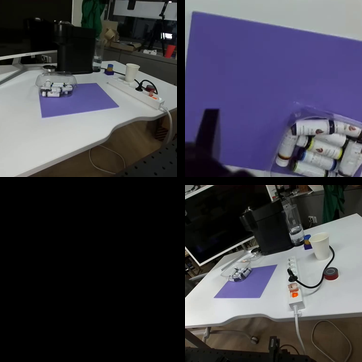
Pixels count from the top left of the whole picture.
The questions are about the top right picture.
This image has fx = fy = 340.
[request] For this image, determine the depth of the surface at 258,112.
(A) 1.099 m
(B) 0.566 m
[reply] (B)
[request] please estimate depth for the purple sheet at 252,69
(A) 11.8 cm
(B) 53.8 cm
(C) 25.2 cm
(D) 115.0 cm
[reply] (B)
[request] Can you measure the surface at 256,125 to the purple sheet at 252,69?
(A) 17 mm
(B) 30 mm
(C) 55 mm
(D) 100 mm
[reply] (D)
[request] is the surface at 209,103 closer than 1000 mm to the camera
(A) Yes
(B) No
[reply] (A)
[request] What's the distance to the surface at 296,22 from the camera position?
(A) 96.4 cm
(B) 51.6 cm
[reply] (B)
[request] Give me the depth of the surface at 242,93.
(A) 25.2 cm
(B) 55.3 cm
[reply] (B)
